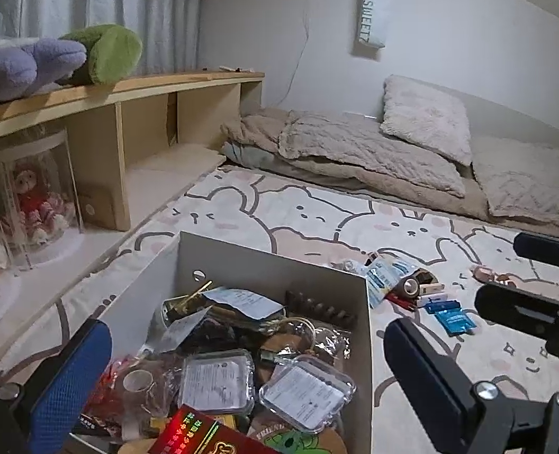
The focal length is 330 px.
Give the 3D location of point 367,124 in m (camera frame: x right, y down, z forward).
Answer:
(0.342, -0.388, 1.173)

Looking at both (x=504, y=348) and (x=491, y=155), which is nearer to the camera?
(x=504, y=348)

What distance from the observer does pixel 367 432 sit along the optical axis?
21.9 cm

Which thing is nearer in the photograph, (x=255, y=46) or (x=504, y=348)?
(x=504, y=348)

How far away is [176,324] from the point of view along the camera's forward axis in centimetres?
34.1

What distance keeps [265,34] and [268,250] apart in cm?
109.2

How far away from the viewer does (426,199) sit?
100.0cm

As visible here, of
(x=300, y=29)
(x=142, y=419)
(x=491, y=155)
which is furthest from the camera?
(x=300, y=29)

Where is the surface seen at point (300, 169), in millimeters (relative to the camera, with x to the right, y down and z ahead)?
(68, -184, 1027)

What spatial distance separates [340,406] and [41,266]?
497 mm

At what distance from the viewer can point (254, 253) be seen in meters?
0.424

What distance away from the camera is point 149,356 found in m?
0.328

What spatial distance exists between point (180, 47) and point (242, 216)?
2.804 ft

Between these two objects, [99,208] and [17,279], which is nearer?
[17,279]

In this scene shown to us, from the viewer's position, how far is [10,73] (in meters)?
0.209

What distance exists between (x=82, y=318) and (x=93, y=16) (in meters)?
0.812

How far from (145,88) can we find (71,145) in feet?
0.572

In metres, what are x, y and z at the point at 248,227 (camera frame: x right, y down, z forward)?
(-0.069, 0.001, 0.727)

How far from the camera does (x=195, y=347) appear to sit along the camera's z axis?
0.331m

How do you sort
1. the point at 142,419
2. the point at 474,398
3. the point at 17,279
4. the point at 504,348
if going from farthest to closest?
1. the point at 504,348
2. the point at 17,279
3. the point at 142,419
4. the point at 474,398

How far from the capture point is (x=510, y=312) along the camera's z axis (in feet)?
0.393

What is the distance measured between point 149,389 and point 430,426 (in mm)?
245

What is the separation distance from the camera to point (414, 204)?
1010 millimetres
